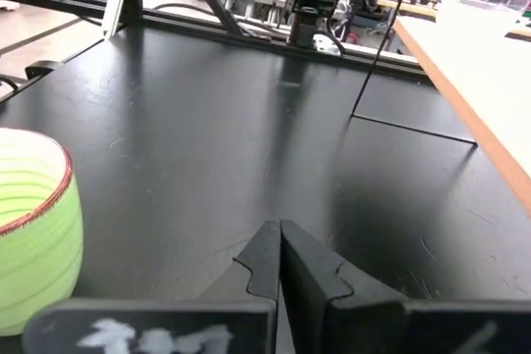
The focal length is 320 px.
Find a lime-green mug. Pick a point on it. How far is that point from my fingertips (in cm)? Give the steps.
Where the fingertips would meet: pixel (277, 231), depth ≈ 10.9 cm
Lime-green mug: pixel (27, 230), depth ≈ 13.8 cm
Ahead = object depth - fingertip depth = 13.8 - 10.9 = 2.9 cm
Right of the fingertips ≈ -10.7 cm
Down from the fingertips ≈ 0.5 cm
Total distance = √(ahead² + right² + down²) = √(2.9² + (-10.7)² + 0.5²) = 11.1 cm
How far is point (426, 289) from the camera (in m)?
0.27
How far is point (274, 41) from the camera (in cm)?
66.6
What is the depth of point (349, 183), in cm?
36.4
